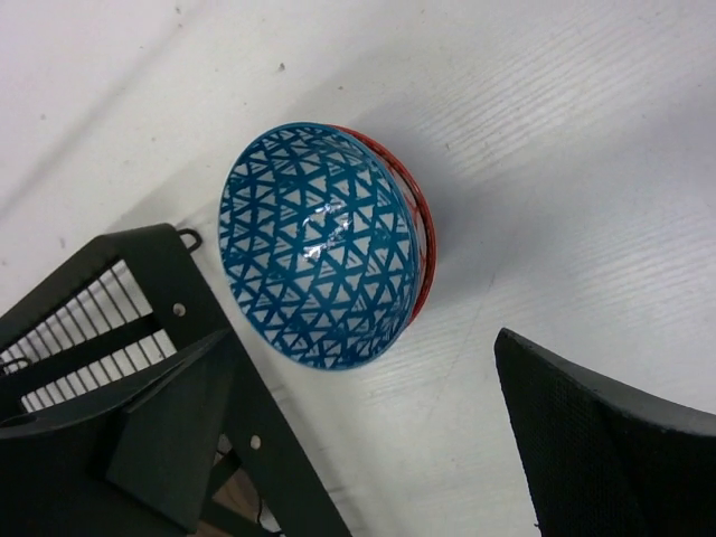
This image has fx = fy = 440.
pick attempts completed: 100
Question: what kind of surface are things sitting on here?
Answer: it's a white, slightly scuffed surface with some small dark specks.

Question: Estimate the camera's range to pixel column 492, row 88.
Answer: It's 22.0 cm away.

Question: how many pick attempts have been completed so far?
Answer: 100 pick attempts have been completed.

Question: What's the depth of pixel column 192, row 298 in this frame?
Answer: Close to 27.9 cm.

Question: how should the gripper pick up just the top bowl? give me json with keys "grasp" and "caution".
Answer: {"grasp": "pinch the rim of the top bowl with one finger inside and one outside, then lift slowly", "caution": "it's nested in another bowl and looks glossy, so grip gently and avoid catching the lower rim"}

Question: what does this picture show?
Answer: a blue and white triangle-patterned bowl stacked on a red-rimmed one on a white surface, with dark gripper fingers at the bottom and a dark rack-like frame at the lower left.

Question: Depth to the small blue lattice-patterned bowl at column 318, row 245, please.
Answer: About 24.4 cm from the camera.

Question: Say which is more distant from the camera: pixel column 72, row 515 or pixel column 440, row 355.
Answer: Pixel column 440, row 355 is deeper.

